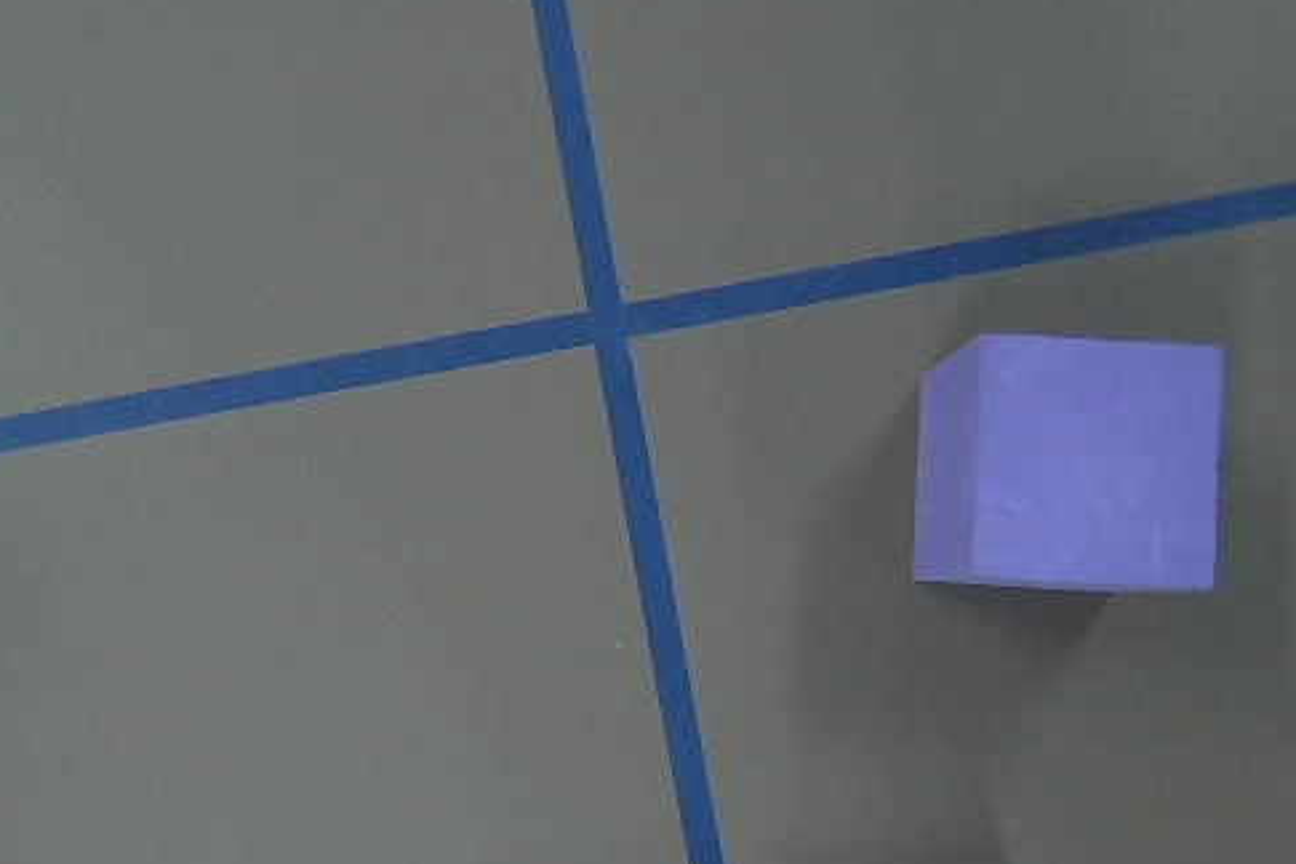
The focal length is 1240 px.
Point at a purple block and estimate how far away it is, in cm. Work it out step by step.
Position in the image: (1068, 460)
Endpoints: (919, 456), (1220, 470)
Span in pixels = sqrt((1220 - 919)^2 + (470 - 456)^2) = 301 px
True span ≈ 7.8 cm
Depth = focal length * true span / span in pixels = 1240 * 7.8 / 301 = 32.1 cm
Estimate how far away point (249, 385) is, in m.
0.360
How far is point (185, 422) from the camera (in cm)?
36.1
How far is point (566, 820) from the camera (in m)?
0.362
